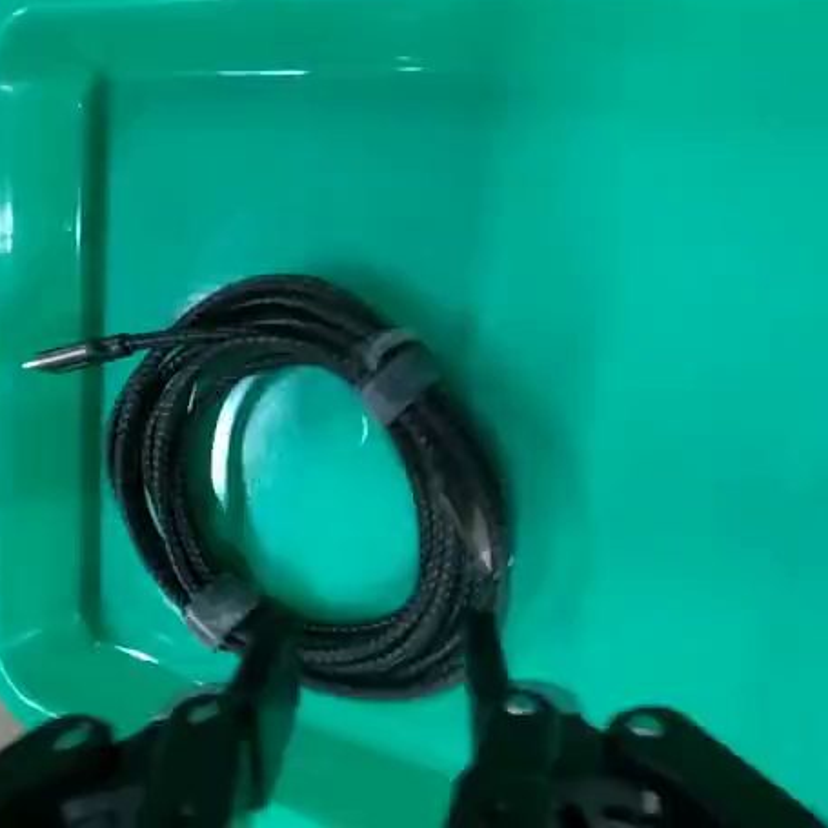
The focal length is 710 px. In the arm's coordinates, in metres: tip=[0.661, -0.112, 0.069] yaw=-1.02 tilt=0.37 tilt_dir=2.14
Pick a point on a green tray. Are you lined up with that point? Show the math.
Green tray: at (712, 319)
Spot straight below the gripper: (456, 566)
Gap right in the image ~ 0.065 m
Gap up in the image ~ 0.071 m
Image right, in the arm's axes = (cos(yaw), sin(yaw)) = (cos(-1.02), sin(-1.02)) = (0.523, -0.852)
Image up, in the arm's axes = (-sin(yaw), cos(yaw)) = (0.852, 0.523)
Move = gap right * image right + gap up * image up = 0.065 * (0.523, -0.852) + 0.071 * (0.852, 0.523) = (0.094, -0.018) m
Goal = tip + move = (0.661, -0.112) + (0.094, -0.018) = (0.755, -0.130) m
Distance to move = sqrt(0.094**2 + (-0.018)**2) = 0.096 m
Lined up (within 0.02 m)? 0.096 >= 0.02, so no
